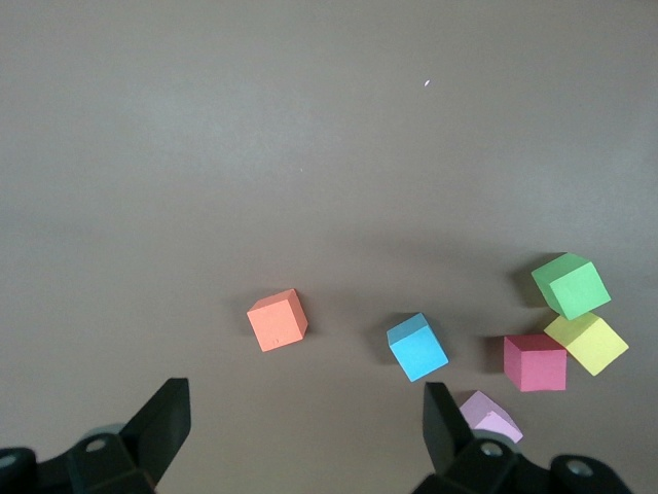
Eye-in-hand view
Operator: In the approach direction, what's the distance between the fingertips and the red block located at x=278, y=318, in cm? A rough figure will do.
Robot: 37 cm.
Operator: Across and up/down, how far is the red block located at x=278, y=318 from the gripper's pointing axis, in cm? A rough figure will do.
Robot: Left by 6 cm / down by 6 cm.
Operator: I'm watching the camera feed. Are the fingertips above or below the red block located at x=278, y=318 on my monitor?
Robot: Below.
